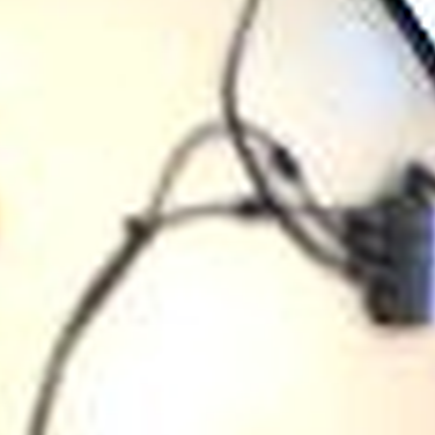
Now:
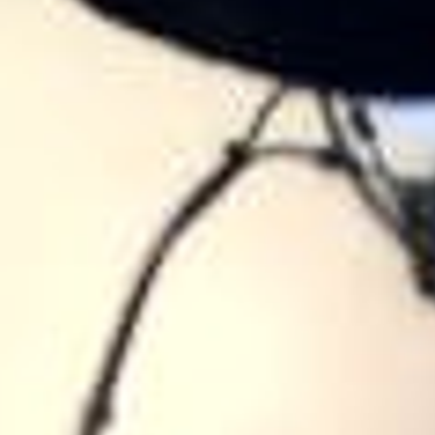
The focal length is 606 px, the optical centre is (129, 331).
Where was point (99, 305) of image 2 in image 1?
[8, 432]
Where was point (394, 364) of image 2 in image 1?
[352, 399]
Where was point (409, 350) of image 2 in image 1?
[368, 382]
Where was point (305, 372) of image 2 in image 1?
out of view
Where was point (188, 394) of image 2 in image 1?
out of view
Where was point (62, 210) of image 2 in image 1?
out of view
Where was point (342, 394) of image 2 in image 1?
out of view
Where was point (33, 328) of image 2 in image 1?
out of view
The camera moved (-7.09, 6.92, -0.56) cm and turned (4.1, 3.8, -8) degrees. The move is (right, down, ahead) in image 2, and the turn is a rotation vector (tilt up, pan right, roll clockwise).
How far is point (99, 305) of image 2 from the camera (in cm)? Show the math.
In image 1: (8, 432)
Lens distortion: small
With the camera's turn undone = (8, 432) rotated by (-4.1, -3.8, 8) degrees = (-53, 458)
Parallax in y = 458 - 305 = 153 px
Pixels from centre = 458 - 331 = 127 px
Depth = (focal length * move down - pixels from centre * move ahead) / parallax = (606 * 6.92 - 127 * (-0.56)) / 153 = (4193.52 - (-71.12)) / 153 = 4264.64 / 153 = 27.9 cm
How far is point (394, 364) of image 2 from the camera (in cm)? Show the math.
In image 1: (352, 399)
Lens distortion: too large to triangulate
Estimated depth: about 36.8 cm
